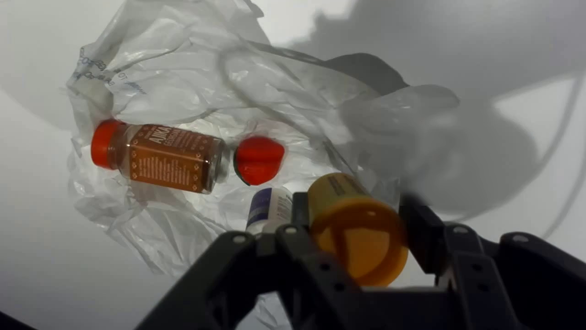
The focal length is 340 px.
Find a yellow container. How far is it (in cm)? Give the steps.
Location: (359, 234)
Endpoints: (311, 186), (401, 271)
Apparent size = √((401 - 311)² + (271 - 186)²) = 124 px
Actual size ≈ 6.1 cm
Depth = focal length · actual size / apparent size = 340 · 6.1 / 124 = 16.7 cm
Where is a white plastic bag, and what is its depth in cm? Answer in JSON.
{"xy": [165, 96], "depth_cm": 28.5}
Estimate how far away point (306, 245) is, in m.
0.115
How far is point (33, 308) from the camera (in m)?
0.506
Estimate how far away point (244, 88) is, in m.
0.255
